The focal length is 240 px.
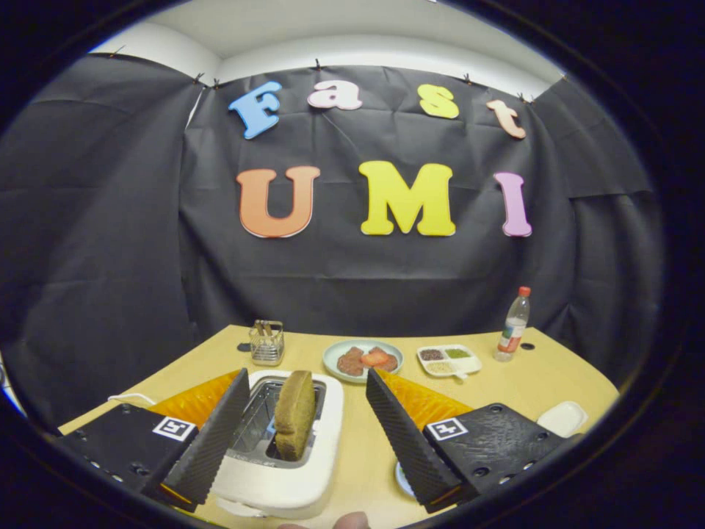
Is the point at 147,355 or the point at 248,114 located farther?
the point at 248,114

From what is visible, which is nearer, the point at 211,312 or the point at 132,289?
the point at 132,289

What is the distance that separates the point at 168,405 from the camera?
0.205 ft

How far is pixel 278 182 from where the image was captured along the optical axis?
801mm

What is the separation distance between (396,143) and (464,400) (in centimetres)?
95.0

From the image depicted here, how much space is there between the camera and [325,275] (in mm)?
822

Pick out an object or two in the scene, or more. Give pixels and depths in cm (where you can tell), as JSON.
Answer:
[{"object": "small wire rack", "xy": [266, 342]}, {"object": "white lidded box", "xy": [562, 418]}, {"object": "white toaster", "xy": [280, 477]}, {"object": "pale plate", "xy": [336, 351], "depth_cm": 59.8}, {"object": "white divided tray", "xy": [463, 368], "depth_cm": 48.8}, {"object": "red cap", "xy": [523, 292]}]

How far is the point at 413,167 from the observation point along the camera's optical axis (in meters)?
0.80

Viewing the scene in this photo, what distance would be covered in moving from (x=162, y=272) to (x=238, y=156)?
608mm

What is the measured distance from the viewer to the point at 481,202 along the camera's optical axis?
2.621 feet

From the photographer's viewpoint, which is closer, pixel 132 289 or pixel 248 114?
pixel 132 289

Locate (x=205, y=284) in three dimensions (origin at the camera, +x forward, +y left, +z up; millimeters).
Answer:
(788, 567, -90)

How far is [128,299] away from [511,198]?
1487 mm

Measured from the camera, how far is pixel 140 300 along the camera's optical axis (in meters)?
0.54

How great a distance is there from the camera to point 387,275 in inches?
32.45

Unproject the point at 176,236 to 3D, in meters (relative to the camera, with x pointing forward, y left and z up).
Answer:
(0.712, 0.661, 0.130)

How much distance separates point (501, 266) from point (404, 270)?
42.7cm

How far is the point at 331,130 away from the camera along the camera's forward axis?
30.93 inches
